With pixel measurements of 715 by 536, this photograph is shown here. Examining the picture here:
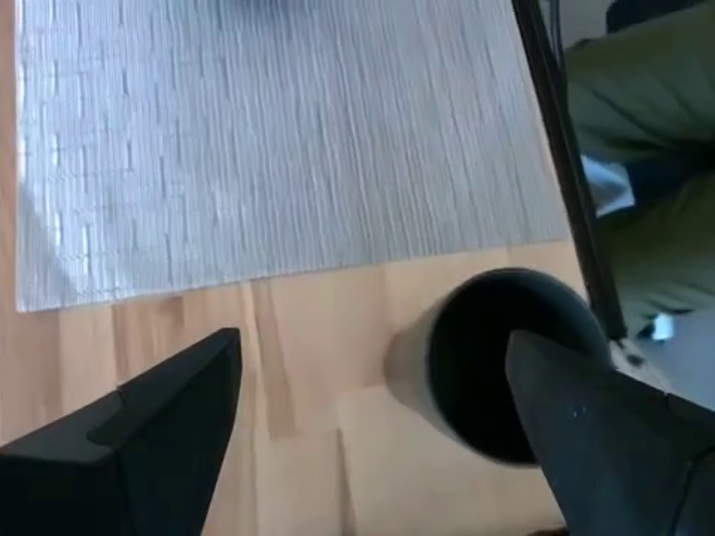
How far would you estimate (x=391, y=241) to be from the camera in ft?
1.102

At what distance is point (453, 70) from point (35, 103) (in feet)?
0.979

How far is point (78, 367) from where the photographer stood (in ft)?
0.951

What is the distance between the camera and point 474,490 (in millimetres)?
312

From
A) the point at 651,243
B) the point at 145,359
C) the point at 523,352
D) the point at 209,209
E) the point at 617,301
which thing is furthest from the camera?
the point at 651,243

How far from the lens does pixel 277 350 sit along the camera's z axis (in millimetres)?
310

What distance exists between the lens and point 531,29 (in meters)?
0.385

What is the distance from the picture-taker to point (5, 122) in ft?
1.024

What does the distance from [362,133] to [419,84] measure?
0.060 metres

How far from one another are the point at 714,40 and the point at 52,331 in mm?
821

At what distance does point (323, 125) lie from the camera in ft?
1.131

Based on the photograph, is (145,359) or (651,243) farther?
(651,243)

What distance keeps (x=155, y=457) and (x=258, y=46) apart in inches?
13.51

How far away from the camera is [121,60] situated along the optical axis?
33.2cm

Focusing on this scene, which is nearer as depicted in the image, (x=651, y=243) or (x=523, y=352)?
(x=523, y=352)

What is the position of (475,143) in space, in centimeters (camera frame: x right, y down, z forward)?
(8.7, -9.2, 36.0)

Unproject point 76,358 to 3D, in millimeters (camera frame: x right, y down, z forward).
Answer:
(-174, 56, 291)

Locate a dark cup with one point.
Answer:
[501,365]
